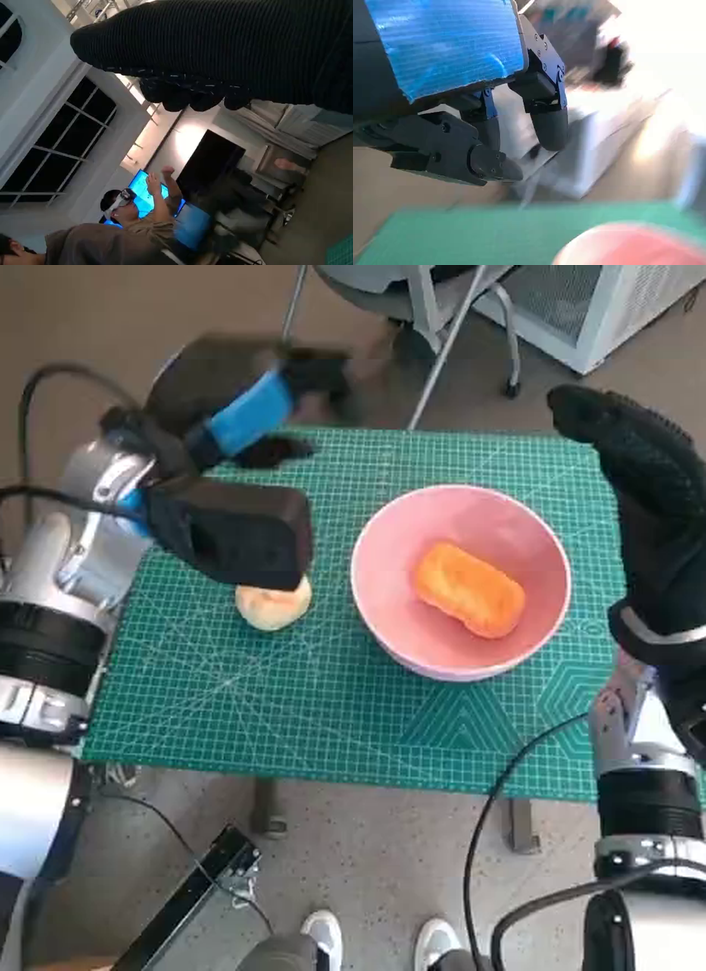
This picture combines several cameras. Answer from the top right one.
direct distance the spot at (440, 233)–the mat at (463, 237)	0.042 m
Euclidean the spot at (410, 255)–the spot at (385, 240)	0.061 m
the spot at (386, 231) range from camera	0.369 m
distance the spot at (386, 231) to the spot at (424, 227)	0.060 m
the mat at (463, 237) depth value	0.366 m
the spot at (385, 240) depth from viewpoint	0.350 m
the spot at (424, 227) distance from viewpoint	0.384 m
